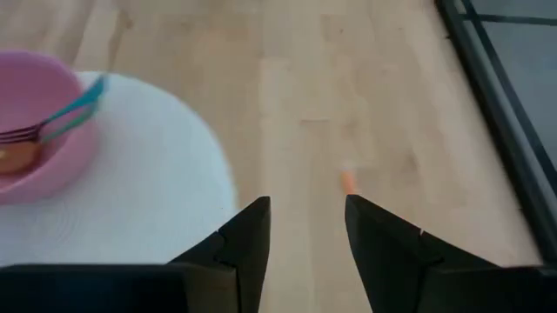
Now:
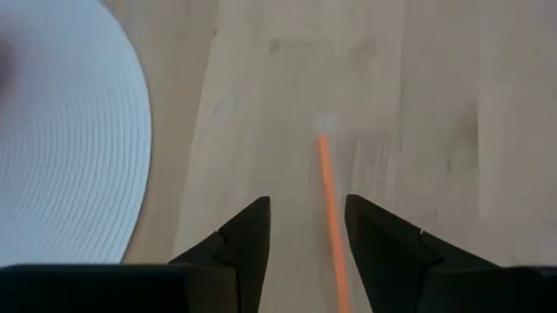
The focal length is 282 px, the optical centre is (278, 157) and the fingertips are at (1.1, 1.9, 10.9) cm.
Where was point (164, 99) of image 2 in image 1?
[241, 160]
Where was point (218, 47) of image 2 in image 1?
[267, 126]
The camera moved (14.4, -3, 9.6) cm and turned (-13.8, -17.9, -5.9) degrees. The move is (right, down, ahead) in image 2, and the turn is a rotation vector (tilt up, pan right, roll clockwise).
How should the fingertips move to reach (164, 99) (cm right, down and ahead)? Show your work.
Same point in image 1: (241, 160)
Lens distortion: small
With the camera's turn undone = (241, 160) rotated by (13.8, 17.9, 5.9) degrees = (334, 91)
Disparity in x = 334 − 164 = 170 px
Pixels from centre = 334 − 278 = 56 px
Depth = (focal length × move right − pixels from centre × move ahead) / disparity = (282 × 14.4 − 56 × 9.6) / 170 = (4060.8 − 537.6) / 170 = 3523.2 / 170 = 20.7 cm
Right of the camera = (x − centre x) × depth / focal length = (164 − 278) × 20.7 / 282 = -8.4 cm
Down from the camera = (y − centre y) × depth / focal length = (99 − 157) × 20.7 / 282 = -4.3 cm
Offset = (right, down, depth) − fingertips = (-8.4, -4.3, 20.7) − (1.1, 1.9, 10.9) = (-9.5, -6.2, 9.8) cm
Between the fingers? no
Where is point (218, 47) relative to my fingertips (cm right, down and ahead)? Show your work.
Same point in image 1: (267, 126)
Lens distortion: small
With the camera's turn undone = (267, 126) rotated by (13.8, 17.9, 5.9) degrees = (367, 54)
Disparity in x = 367 − 218 = 149 px
Pixels from centre = 367 − 278 = 89 px
Depth = (focal length × move right − pixels from centre × move ahead) / disparity = (282 × 14.4 − 89 × 9.6) / 149 = (4060.8 − 854.4) / 149 = 3206.4 / 149 = 21.5 cm
Right of the camera ≈ -4.7 cm
Down from the camera ≈ -8.5 cm
Offset = (right, down, depth) − fingertips = (-4.7, -8.5, 21.5) − (1.1, 1.9, 10.9) = (-5.8, -10.4, 10.6) cm
Between the fingers? no
